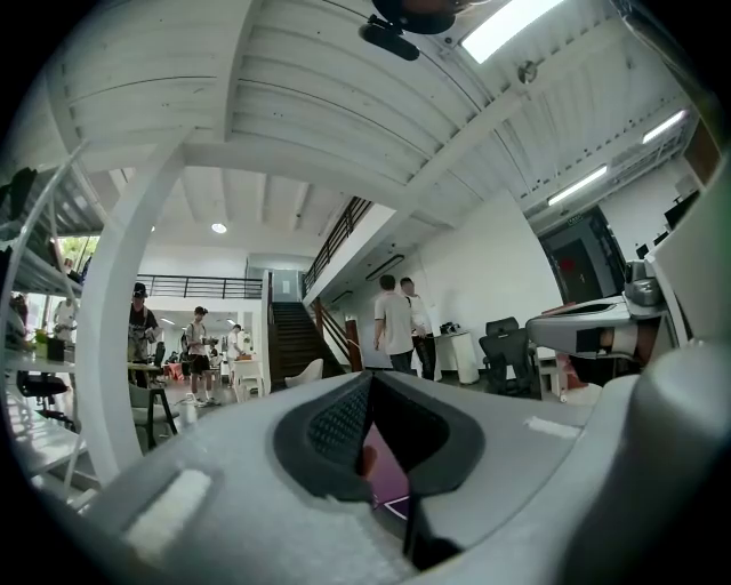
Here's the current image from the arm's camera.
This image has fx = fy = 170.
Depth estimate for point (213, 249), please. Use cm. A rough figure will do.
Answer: 480 cm
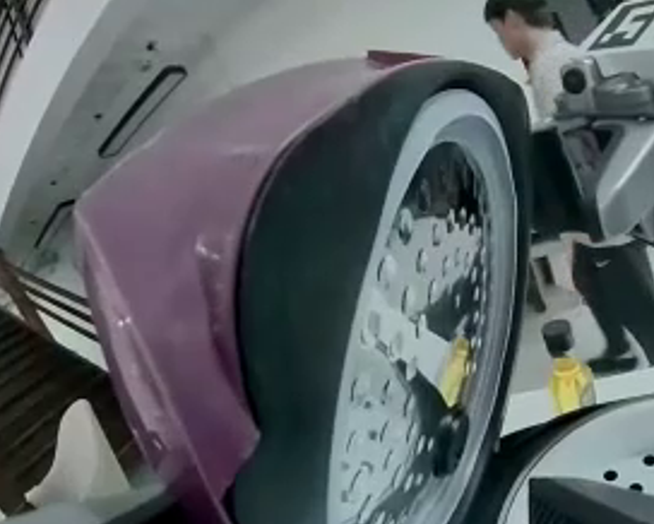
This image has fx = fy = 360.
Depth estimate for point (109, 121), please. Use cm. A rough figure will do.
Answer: 297 cm
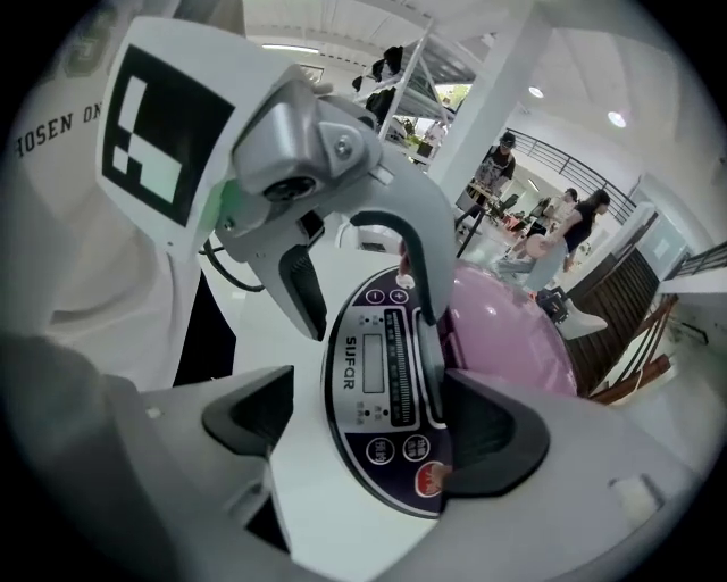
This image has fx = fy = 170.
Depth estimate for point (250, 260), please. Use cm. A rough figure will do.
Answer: 11 cm
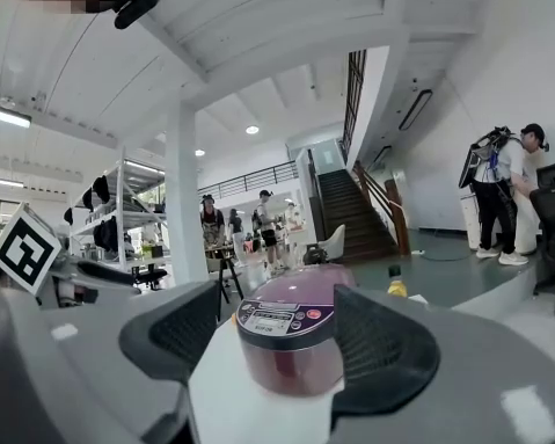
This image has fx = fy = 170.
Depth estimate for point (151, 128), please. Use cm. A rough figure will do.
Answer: 167 cm
